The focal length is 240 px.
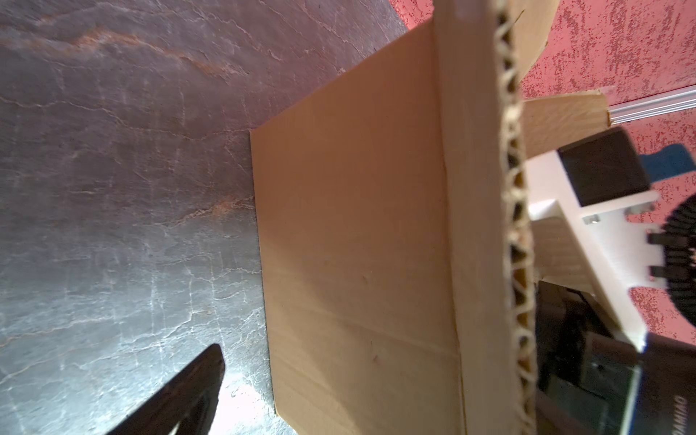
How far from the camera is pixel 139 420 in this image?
0.202 ft

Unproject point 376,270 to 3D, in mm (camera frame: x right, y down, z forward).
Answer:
(15, 25, 119)

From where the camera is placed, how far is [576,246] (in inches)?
4.60

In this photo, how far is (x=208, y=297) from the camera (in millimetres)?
180

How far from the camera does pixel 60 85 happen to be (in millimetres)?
132

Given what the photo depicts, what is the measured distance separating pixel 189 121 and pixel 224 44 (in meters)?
0.069

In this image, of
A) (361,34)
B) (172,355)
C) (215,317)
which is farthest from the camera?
(361,34)

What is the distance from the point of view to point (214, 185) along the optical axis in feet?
0.610

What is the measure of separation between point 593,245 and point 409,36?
0.393ft

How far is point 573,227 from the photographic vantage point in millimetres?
116

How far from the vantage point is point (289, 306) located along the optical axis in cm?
18.2

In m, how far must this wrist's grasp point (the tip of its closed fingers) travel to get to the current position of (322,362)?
0.077

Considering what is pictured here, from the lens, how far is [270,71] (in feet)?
0.738

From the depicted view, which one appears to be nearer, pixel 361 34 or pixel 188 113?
pixel 188 113

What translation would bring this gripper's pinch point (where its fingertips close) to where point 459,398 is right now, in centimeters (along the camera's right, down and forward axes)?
(4.5, 1.5, 0.1)

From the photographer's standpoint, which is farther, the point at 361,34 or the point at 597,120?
the point at 361,34

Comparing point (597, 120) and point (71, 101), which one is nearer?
point (71, 101)

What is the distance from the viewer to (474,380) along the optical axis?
3.27 inches

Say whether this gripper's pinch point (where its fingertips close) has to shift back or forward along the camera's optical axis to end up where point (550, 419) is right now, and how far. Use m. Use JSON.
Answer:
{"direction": "back", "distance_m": 0.034}

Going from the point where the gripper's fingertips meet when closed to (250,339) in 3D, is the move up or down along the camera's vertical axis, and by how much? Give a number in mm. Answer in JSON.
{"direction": "down", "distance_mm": 44}

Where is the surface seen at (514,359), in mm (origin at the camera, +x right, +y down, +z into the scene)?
(45, 35, 65)

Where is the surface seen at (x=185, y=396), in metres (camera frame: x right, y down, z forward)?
(-0.048, 0.050, 0.073)

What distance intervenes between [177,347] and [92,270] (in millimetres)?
67

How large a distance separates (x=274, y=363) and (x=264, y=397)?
2.9 cm

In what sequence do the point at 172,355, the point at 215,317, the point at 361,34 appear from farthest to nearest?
the point at 361,34 → the point at 215,317 → the point at 172,355

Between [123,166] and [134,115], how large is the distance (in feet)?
0.104

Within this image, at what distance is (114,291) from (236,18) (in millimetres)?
209
